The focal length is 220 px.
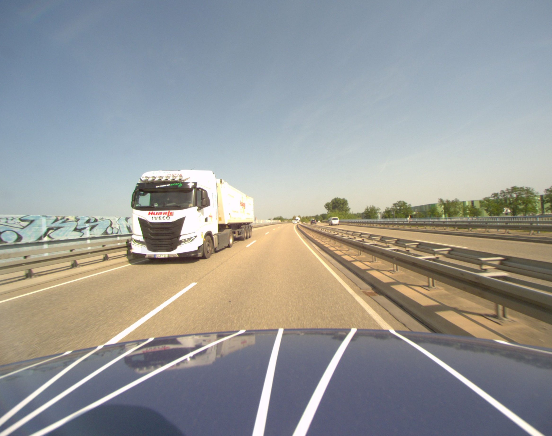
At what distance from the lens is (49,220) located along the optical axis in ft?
32.0

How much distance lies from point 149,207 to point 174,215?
1832 mm

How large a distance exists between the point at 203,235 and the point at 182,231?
0.99 m

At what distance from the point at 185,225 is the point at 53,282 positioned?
3860 millimetres

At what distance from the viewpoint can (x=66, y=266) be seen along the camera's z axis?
23.7ft

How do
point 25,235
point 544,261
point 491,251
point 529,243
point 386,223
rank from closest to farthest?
point 544,261, point 25,235, point 491,251, point 529,243, point 386,223

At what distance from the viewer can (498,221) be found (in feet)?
44.8

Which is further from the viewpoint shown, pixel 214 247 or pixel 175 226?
pixel 214 247

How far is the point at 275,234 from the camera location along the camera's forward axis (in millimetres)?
24150

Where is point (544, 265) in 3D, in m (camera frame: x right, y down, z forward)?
(8.89, 1.57, 6.91)

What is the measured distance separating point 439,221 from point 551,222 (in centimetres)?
747

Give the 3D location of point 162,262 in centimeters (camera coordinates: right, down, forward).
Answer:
(-490, 195, 941)

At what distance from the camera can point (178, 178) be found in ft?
27.7

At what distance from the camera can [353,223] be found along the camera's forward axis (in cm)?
4460

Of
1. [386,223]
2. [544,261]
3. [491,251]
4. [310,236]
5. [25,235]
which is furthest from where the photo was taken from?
[386,223]

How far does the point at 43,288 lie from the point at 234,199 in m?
9.41

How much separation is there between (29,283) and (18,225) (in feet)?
13.2

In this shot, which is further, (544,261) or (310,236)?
(310,236)

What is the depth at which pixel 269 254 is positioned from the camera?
10.8 m

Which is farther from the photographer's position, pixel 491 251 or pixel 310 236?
pixel 310 236

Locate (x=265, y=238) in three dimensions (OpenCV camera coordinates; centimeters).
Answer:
(-100, 190, 1959)

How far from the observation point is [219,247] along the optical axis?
1079 centimetres

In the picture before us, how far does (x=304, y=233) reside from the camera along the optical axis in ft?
77.8
